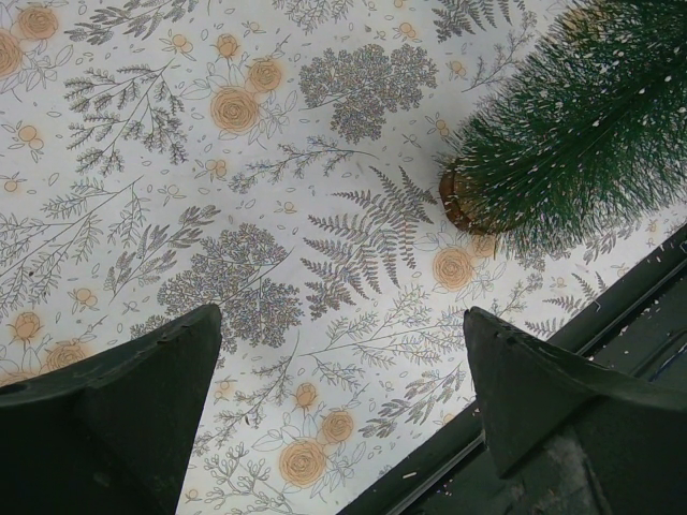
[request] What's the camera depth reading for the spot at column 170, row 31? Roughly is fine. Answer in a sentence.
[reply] Its depth is about 14 inches.
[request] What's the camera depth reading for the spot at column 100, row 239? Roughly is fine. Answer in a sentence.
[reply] Its depth is about 13 inches.
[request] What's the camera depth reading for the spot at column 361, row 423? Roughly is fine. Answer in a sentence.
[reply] Its depth is about 14 inches.
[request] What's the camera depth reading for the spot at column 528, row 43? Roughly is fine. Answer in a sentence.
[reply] Its depth is about 16 inches.
